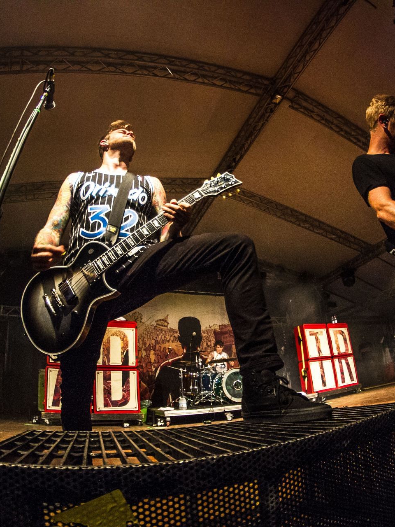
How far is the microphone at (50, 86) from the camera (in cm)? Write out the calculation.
Opposite edges: (50, 68), (50, 109)
Real span across the line of sight ≈ 21.8 cm
Span in the image = 109 − 68 = 41 px
Focal length ≈ 370 px
Distance = focal length × real span ÷ span in the image = 370 × 21.8 ÷ 41 = 196.7 cm
